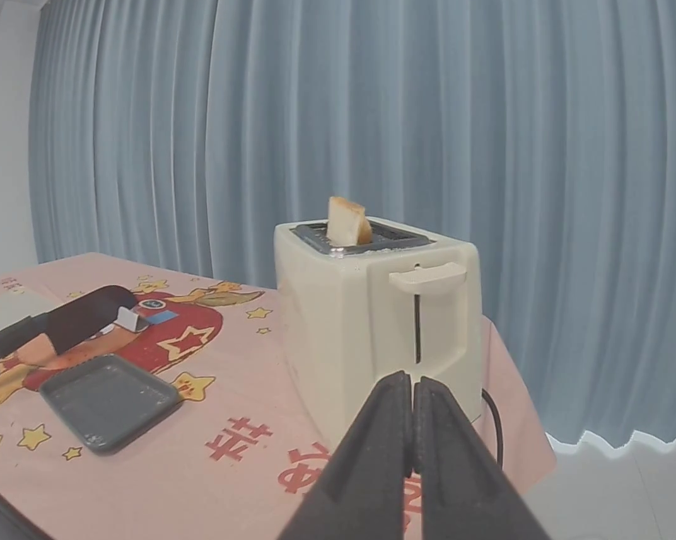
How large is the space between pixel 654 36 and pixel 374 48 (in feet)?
2.856

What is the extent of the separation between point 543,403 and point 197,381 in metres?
1.117

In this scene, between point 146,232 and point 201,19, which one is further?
point 146,232

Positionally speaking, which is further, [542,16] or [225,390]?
[542,16]

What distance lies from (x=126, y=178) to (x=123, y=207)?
0.553ft

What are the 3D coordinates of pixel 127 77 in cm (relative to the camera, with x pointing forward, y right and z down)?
(152.2, -123.5, -98.9)

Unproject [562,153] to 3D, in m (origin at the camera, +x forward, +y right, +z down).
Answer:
(0.748, 0.632, -0.321)

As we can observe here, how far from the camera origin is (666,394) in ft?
2.379

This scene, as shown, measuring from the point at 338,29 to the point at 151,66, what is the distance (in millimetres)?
1128

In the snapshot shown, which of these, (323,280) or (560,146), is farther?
(560,146)

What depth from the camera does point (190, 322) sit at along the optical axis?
512 mm

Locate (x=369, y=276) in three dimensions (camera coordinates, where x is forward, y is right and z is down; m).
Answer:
(0.202, 0.019, 0.004)

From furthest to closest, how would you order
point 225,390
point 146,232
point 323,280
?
1. point 146,232
2. point 225,390
3. point 323,280

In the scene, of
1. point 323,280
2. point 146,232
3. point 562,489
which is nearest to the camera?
point 323,280

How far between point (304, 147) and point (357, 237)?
92.4 centimetres

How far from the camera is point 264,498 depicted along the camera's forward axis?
0.728 ft

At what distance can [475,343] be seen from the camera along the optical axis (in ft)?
0.793

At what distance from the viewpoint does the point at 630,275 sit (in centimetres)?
72.3

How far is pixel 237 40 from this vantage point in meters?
1.114

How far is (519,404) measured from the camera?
381 mm

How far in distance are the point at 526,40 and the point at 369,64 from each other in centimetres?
49.5

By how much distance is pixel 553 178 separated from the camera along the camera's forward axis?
77.1 centimetres

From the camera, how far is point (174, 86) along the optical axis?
129.8 cm
